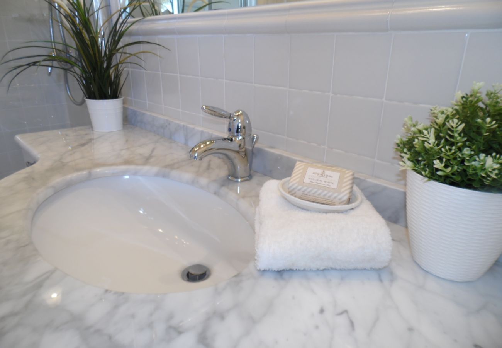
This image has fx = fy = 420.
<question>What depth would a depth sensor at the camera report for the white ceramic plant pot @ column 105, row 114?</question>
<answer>Close to 43.5 inches.</answer>
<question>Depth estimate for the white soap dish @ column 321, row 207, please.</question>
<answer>Roughly 23.5 inches from the viewpoint.</answer>
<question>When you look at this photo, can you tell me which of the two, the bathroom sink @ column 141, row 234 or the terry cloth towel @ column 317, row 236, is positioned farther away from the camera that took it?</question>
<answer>The bathroom sink is the more distant one.</answer>
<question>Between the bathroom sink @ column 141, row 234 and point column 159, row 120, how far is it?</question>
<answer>I get 14.6 inches.</answer>
